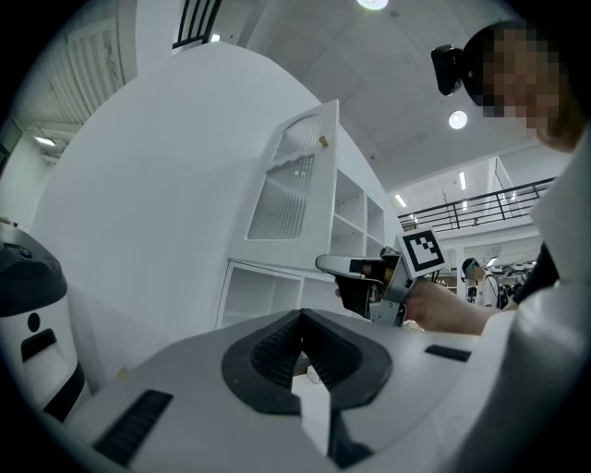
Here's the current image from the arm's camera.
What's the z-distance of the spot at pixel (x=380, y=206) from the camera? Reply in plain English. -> The spot at pixel (x=380, y=206) has a depth from the camera of 1013 millimetres.
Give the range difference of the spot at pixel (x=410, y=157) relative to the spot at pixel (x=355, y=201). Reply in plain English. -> Seen from the camera, the spot at pixel (x=410, y=157) lies further off than the spot at pixel (x=355, y=201) by about 2748 millimetres.
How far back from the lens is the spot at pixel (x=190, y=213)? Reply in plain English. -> Judging by eye, the spot at pixel (x=190, y=213) is 484 millimetres from the camera.
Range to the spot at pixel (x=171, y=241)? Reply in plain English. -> The spot at pixel (x=171, y=241) appears at a camera distance of 422 millimetres.
